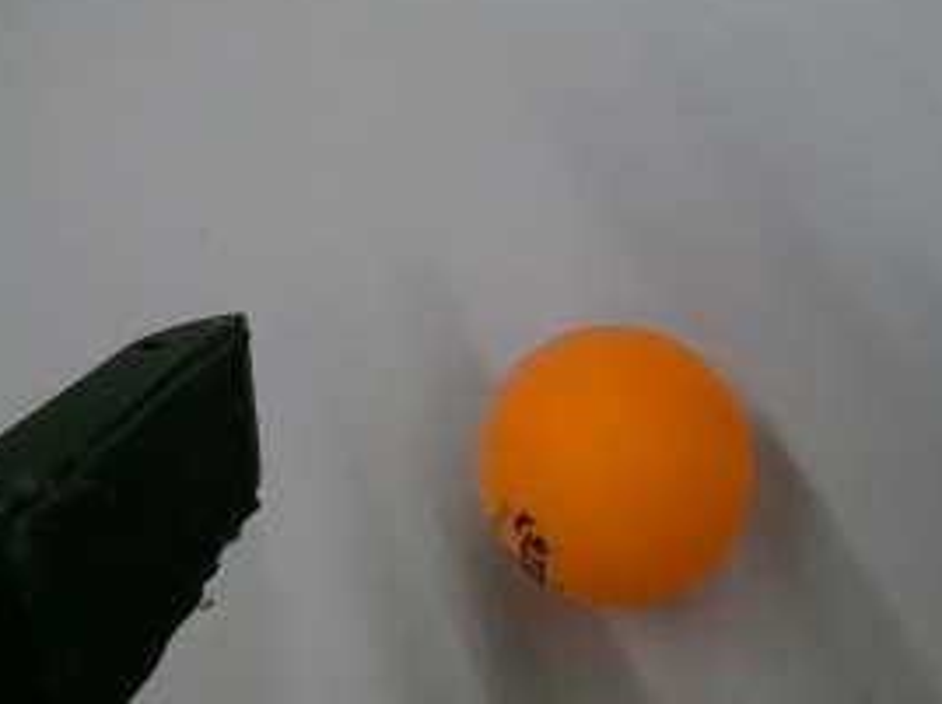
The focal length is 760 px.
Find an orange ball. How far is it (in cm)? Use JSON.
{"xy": [614, 460], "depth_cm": 9.9}
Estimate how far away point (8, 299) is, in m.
0.164
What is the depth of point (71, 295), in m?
0.163
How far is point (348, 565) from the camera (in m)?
0.132
